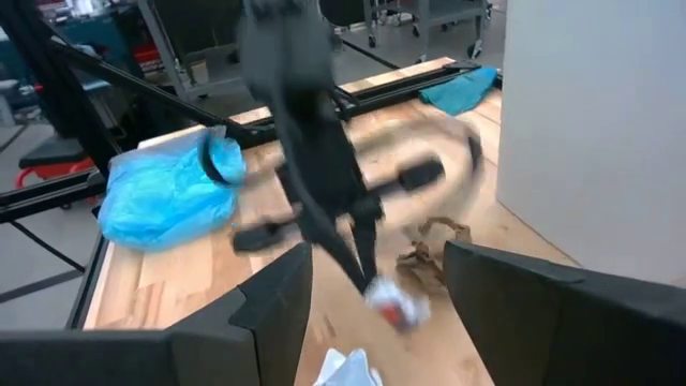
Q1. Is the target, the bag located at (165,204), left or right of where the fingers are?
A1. left

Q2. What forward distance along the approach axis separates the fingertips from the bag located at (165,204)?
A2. about 32.7 cm

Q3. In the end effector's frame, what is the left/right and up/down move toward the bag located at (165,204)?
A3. left: 24.8 cm, then down: 11.6 cm

